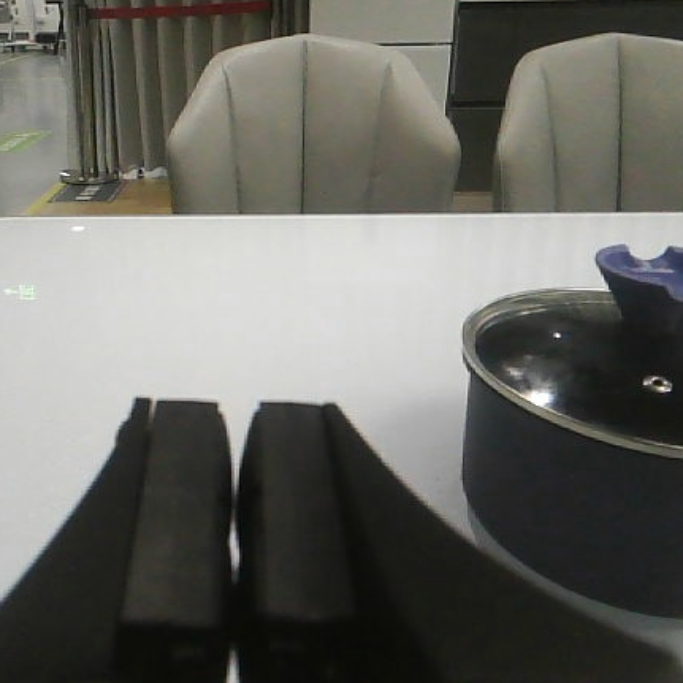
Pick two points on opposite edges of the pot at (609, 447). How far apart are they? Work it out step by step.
Real size: about 15.4 cm
Opposite edges: (606, 249), (606, 601)
Apparent size = 601 - 249 = 352 px
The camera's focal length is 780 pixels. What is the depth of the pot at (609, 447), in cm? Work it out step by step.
Distance = focal length * real size / apparent size = 780 * 15.4 / 352 = 34.1 cm
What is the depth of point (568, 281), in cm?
71.1
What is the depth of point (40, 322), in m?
0.641
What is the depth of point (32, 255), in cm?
79.3
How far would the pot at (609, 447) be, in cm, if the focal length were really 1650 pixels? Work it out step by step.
Distance = focal length * real size / apparent size = 1650 * 15.4 / 352 = 72.2 cm
